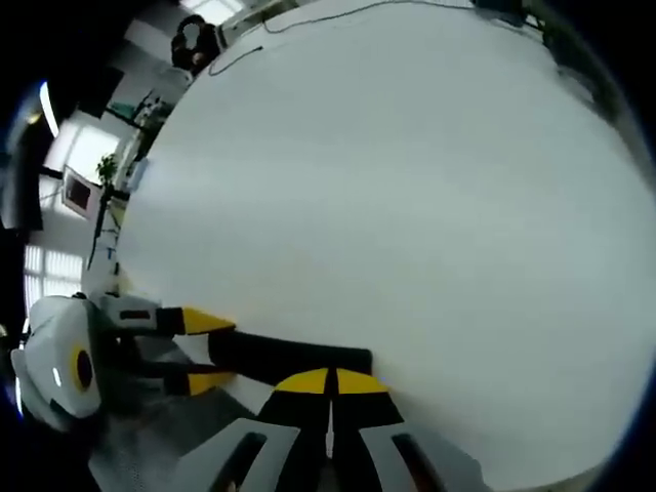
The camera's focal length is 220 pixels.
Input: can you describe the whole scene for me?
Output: a big white tabletop fills most of the view, and two grey and black grippers with yellow tips are down at the lower left and bottom, around a dark strip-like object. a thin dark cable lies along the far edge of the table. off to the left there's a room with bright windows, a plant and some other clutter.
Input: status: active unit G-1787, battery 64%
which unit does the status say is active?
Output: G-1787
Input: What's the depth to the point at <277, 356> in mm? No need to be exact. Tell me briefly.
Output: I'd say 144 mm.
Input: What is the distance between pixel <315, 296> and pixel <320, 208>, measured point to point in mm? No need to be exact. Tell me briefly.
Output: Around 65 mm.
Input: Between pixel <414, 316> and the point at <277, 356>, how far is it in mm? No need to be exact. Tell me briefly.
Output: It comes to 99 mm.
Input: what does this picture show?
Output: a wide-angle view of a mostly bare white table, with a gripper at the bottom and another one beside it at the left, a black object between them.
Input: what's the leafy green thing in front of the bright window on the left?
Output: a plant
